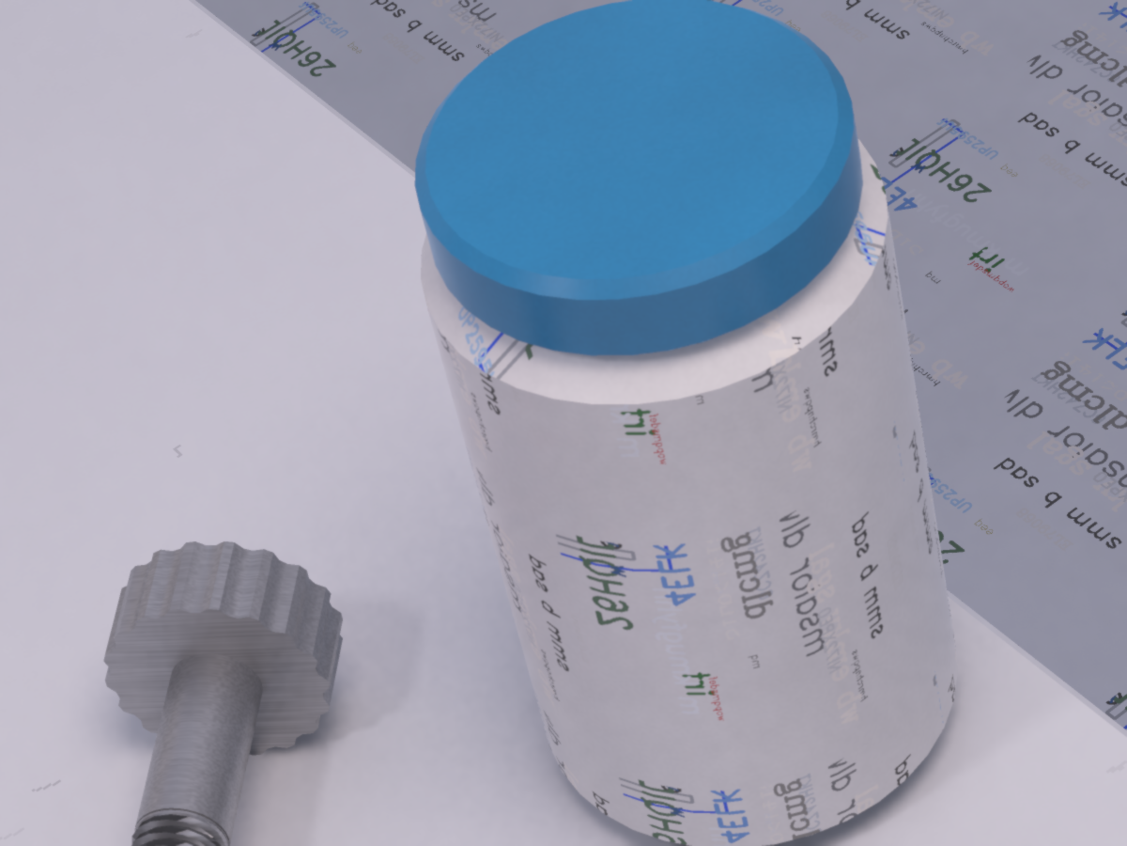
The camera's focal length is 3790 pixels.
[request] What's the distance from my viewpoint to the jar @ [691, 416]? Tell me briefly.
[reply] Somewhere near 0.54 metres.
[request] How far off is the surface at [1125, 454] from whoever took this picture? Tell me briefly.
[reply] Its depth is about 1.89 metres.
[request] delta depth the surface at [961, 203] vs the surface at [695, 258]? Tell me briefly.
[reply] It's 1.52 metres farther away.
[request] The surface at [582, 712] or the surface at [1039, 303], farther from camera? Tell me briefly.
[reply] I think the surface at [1039, 303].
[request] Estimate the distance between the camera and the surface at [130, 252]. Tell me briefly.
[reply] About 0.74 metres from the camera.
